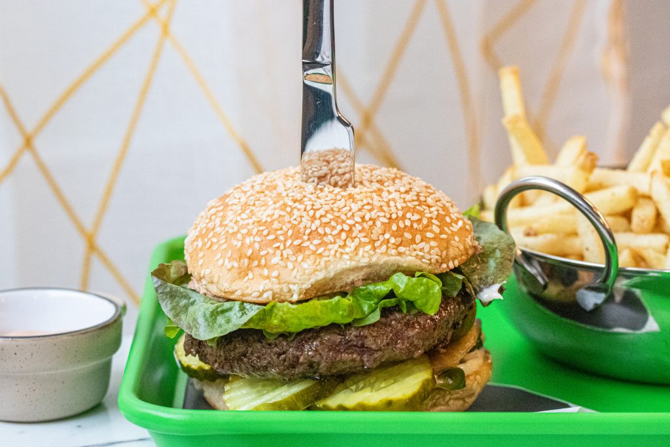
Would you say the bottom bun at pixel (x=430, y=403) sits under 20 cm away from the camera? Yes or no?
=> no
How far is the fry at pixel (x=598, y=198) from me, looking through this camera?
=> ~49.6 cm
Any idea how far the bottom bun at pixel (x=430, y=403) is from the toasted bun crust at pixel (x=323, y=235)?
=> ~7.7 cm
